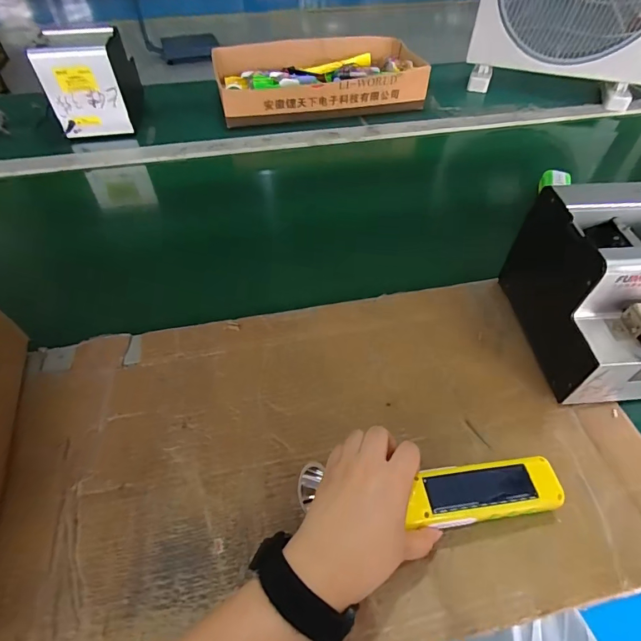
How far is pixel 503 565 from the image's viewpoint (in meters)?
0.328

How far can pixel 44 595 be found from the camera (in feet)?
1.042

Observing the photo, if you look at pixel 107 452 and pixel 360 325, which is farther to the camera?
pixel 360 325

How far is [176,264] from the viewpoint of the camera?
3.068 feet

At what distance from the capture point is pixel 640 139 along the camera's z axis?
2.991 ft

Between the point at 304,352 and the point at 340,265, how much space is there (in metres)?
0.624

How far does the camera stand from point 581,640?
351 millimetres

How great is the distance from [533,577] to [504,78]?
3.221 feet

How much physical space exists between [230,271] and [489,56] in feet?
2.468

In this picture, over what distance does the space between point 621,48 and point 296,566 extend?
3.478 feet

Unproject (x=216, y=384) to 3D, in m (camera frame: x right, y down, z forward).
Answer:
(-0.111, 0.068, 0.430)

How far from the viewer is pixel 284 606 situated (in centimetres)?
24.4

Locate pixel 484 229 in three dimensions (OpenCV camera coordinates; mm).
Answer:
(432, -241, 1063)

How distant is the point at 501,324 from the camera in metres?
0.478

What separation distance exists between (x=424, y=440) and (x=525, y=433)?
3.87 inches

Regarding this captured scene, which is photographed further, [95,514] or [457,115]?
[457,115]

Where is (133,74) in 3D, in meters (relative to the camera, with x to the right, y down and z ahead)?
(-0.375, -0.493, 0.805)

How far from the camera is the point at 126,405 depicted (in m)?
0.414

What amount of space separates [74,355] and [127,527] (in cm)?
20.9

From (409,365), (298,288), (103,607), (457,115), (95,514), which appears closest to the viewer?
(103,607)

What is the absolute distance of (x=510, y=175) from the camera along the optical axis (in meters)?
0.999

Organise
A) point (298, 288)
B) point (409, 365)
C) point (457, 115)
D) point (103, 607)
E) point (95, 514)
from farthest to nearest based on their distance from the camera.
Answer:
point (298, 288) → point (457, 115) → point (409, 365) → point (95, 514) → point (103, 607)

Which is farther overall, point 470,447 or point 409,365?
point 409,365
